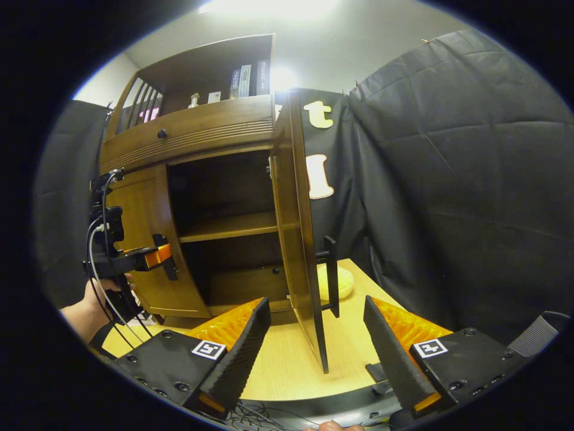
distance point (365, 138) and the light wooden tabletop at (345, 340)
A rough figure will do.
1.25 m
So is the light wooden tabletop at (345, 340) further from the camera than 0.25 m, would you say? Write 1 for yes and 0 for no.
1
I'm trying to tell which is farther from the camera, point (213, 88) or point (320, 192).
point (320, 192)
How far into the scene is point (259, 97), counting from the camera? A rough figure will do.
0.40 m
Distance of point (376, 252) from the lens? A rough figure will do.
1.08 m
